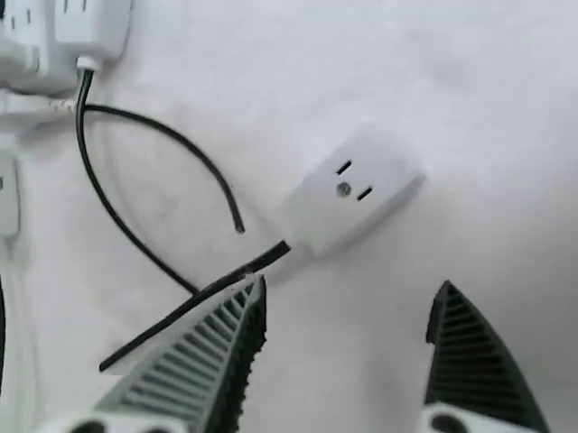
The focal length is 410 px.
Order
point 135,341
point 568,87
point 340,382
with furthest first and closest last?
1. point 135,341
2. point 340,382
3. point 568,87

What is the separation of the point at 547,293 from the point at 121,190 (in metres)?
0.173

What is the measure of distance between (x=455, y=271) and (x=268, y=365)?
84 mm

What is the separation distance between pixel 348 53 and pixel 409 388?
0.417 ft

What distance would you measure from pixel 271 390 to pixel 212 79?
131mm

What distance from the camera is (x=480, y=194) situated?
0.142 metres

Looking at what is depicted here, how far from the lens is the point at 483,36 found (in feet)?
0.454

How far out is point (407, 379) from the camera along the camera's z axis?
6.12 inches

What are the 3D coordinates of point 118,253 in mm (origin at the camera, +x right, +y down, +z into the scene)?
(-74, 19, 191)

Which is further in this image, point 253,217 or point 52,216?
point 52,216

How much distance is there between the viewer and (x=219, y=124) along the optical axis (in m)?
0.169

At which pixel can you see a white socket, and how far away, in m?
(348, 193), 0.150 m

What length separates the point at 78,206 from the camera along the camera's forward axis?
195 mm

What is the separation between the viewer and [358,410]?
0.162 metres

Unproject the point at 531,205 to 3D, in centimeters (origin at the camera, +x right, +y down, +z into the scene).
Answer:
(8.4, -0.2, 13.8)

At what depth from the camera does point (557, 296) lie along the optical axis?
138 millimetres

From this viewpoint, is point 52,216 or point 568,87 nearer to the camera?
point 568,87

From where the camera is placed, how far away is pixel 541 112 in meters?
0.135
